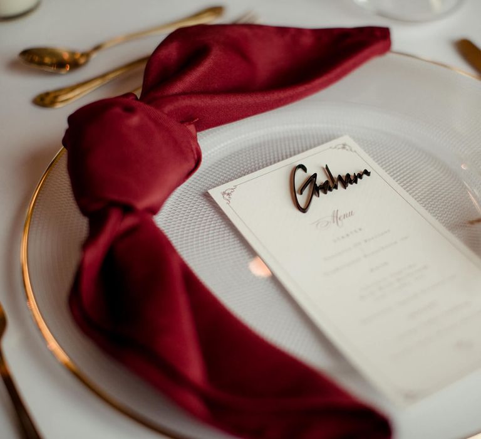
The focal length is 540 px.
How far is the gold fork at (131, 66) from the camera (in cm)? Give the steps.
Opposite edges: (36, 105), (257, 20)
Physical size across the line of sight ~ 27.4 cm
Apparent size = sqrt((257 - 36)**2 + (105 - 20)**2) = 237 px
Depth = focal length * physical size / apparent size = 540 * 27.4 / 237 = 62.4 cm
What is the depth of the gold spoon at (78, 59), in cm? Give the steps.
Opposite edges: (20, 59), (223, 13)
Physical size across the line of sight ~ 25.3 cm
Apparent size = sqrt((223 - 20)**2 + (59 - 13)**2) = 208 px
Depth = focal length * physical size / apparent size = 540 * 25.3 / 208 = 65.7 cm
